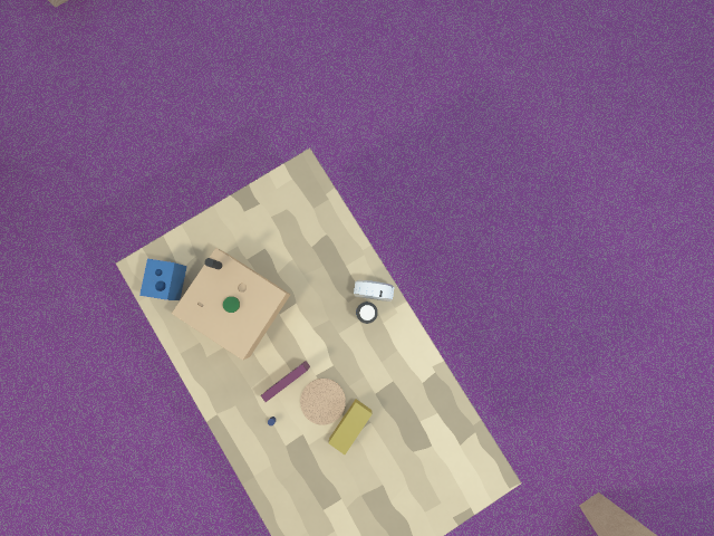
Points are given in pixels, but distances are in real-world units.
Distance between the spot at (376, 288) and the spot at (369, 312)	0.053 m
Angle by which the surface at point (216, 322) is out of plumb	90 deg
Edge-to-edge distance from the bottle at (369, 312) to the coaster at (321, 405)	0.144 m
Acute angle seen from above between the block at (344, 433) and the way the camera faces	30 deg
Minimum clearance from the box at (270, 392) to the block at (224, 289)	0.080 m
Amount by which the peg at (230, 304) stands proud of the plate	0.009 m
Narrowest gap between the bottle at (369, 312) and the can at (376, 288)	0.008 m
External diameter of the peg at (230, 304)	0.034 m
